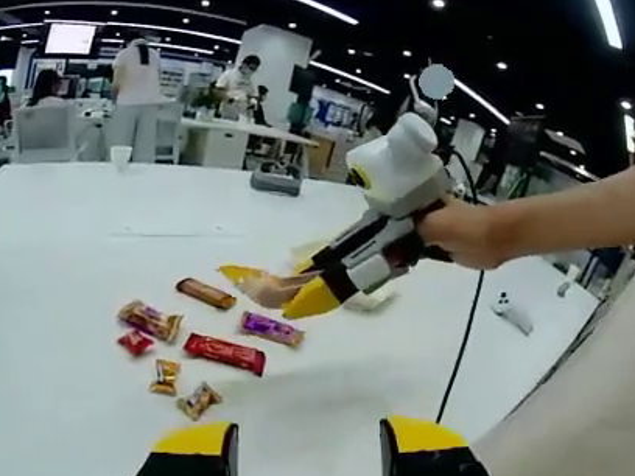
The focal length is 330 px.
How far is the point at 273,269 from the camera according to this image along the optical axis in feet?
1.937

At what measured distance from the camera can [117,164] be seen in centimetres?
86.4

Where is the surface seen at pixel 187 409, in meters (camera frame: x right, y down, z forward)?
(-0.124, 0.163, 0.267)

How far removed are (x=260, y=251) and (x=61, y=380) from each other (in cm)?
44.9

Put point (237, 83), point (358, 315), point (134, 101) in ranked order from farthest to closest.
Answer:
point (237, 83) → point (134, 101) → point (358, 315)

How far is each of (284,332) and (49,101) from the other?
2.218 m

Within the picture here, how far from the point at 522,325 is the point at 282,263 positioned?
56.8 cm

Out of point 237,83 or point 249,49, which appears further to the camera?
point 249,49

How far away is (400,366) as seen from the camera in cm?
43.1

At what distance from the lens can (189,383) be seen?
30.4 centimetres

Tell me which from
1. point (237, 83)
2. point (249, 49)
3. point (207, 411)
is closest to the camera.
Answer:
point (207, 411)

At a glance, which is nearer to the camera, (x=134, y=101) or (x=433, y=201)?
(x=433, y=201)

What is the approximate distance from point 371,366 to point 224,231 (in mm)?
428

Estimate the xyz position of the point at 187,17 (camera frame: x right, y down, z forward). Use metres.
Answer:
(-2.356, -4.234, 4.873)

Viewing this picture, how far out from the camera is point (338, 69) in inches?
225.09

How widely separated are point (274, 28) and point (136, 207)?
19.004ft

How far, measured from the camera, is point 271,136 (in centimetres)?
326.5

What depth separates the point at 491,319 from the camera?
652 millimetres

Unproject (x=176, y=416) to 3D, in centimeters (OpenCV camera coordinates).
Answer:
(-13.4, 16.8, 26.1)

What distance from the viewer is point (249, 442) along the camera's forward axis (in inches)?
10.25

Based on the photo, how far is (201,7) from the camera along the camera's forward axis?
434.9cm

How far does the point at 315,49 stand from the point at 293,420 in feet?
21.313

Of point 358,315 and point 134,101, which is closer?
point 358,315
